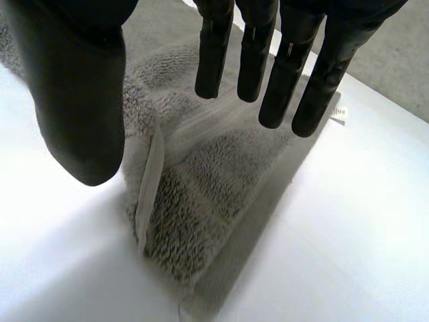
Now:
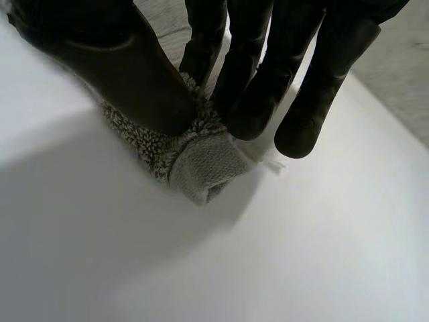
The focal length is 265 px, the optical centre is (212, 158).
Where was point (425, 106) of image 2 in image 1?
out of view
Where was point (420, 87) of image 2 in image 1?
out of view
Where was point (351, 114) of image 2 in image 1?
[415, 151]
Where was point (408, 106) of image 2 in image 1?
out of view
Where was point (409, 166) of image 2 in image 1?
out of view
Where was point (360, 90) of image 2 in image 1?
[415, 123]
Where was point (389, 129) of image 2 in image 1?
out of view
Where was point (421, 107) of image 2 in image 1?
out of view
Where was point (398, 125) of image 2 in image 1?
out of view
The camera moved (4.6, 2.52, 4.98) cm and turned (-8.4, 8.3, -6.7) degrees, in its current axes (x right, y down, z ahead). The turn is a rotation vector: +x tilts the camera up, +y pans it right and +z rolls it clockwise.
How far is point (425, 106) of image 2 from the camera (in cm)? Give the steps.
Same point in image 1: out of view, so can't triangulate
Depth ≈ 51.3 cm
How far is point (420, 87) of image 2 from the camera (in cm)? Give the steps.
Same point in image 1: out of view, so can't triangulate
Depth ≈ 50.5 cm
